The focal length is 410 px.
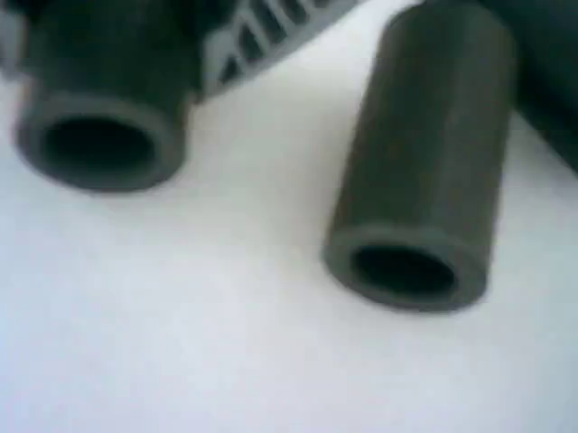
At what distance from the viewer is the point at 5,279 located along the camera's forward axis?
5.87 inches

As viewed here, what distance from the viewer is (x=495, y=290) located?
145 millimetres
